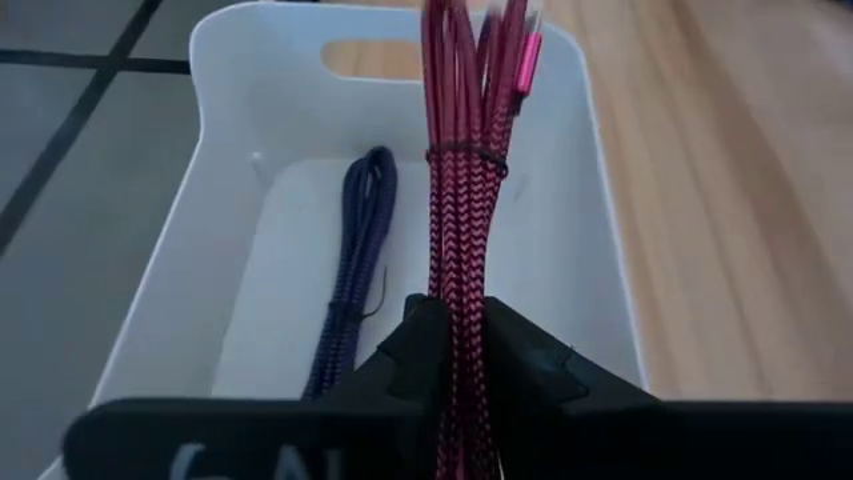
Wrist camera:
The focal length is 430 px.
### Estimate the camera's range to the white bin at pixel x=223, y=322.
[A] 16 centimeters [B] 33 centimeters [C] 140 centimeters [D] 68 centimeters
[A] 16 centimeters

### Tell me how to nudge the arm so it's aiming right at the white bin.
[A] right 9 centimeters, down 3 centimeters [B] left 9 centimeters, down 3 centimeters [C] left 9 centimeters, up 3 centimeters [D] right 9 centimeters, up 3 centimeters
[B] left 9 centimeters, down 3 centimeters

